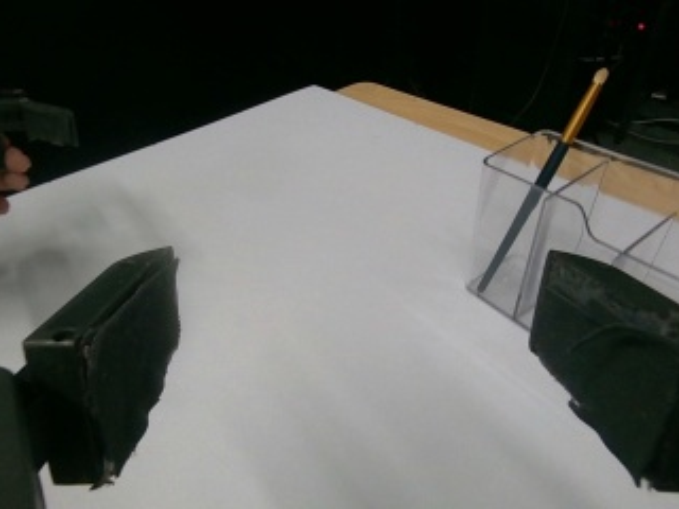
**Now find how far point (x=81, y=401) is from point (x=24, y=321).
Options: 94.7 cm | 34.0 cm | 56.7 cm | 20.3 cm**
34.0 cm

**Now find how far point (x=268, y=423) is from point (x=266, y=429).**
0.4 cm

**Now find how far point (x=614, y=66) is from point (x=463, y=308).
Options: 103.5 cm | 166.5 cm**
166.5 cm

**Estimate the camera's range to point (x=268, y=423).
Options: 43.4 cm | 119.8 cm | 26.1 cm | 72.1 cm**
26.1 cm

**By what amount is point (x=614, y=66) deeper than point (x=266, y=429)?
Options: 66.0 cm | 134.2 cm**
134.2 cm

